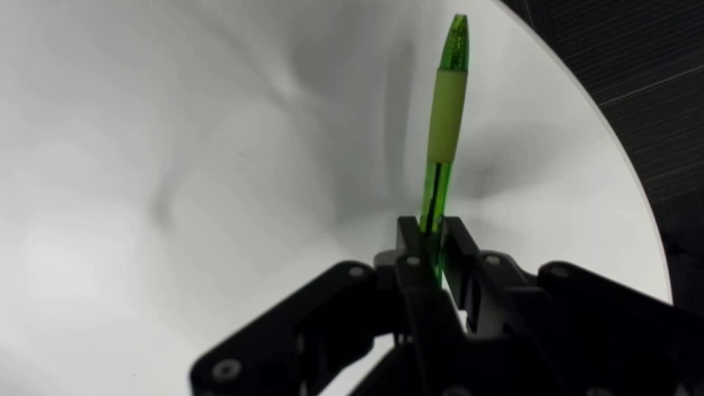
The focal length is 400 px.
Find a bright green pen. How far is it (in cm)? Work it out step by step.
Pixel: (451, 78)
Endpoints: (427, 145), (455, 149)
Apparent span = sqrt((455 - 427)**2 + (149 - 145)**2) = 28 px
True span ~ 1.1 cm
Depth = focal length * true span / apparent span = 400 * 1.1 / 28 = 15.7 cm
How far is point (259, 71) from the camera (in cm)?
19.4
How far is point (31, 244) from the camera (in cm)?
22.5
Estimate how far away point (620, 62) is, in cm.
86.7
